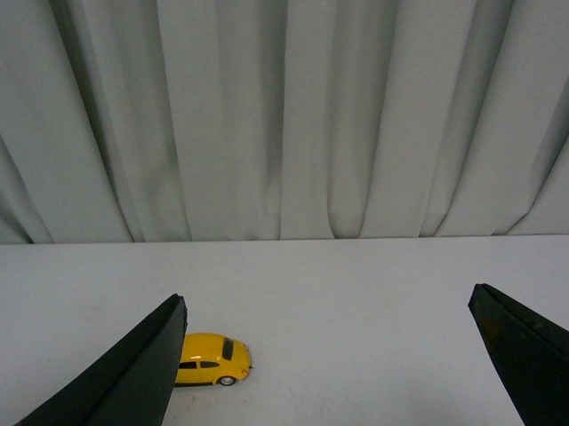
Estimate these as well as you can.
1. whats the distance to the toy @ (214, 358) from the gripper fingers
Something like 0.284m.
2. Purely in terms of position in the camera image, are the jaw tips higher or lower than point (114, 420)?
The jaw tips are higher in the camera image.
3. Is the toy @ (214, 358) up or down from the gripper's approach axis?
Shift down.
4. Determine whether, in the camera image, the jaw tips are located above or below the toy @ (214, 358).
The jaw tips appear above the toy @ (214, 358) in the camera image.
